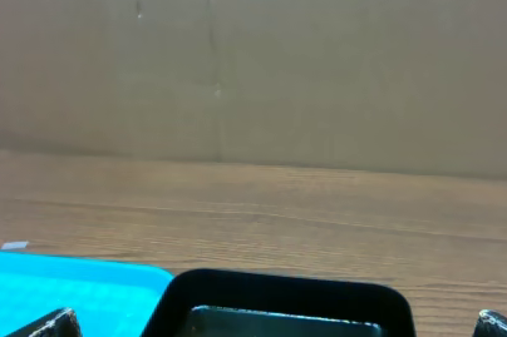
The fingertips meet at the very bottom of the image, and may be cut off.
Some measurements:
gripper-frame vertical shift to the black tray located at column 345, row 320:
17 cm down.
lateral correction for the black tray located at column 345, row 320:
Right.
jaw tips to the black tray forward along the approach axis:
19 cm.
